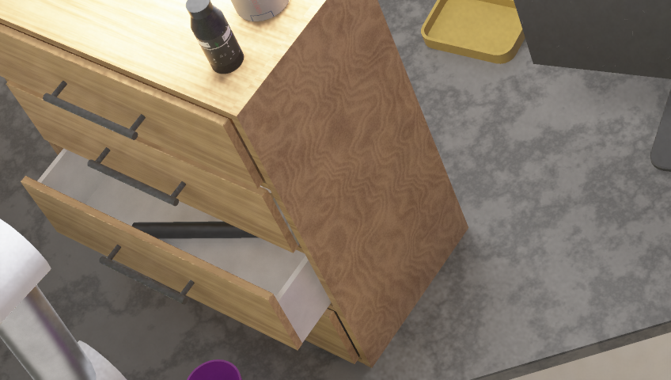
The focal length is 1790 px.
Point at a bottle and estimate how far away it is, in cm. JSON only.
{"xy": [214, 36], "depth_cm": 213.5}
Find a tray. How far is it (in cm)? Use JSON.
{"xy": [475, 29], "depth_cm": 294.4}
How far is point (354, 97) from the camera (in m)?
2.34
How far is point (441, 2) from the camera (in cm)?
298.0
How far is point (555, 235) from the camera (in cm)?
267.4
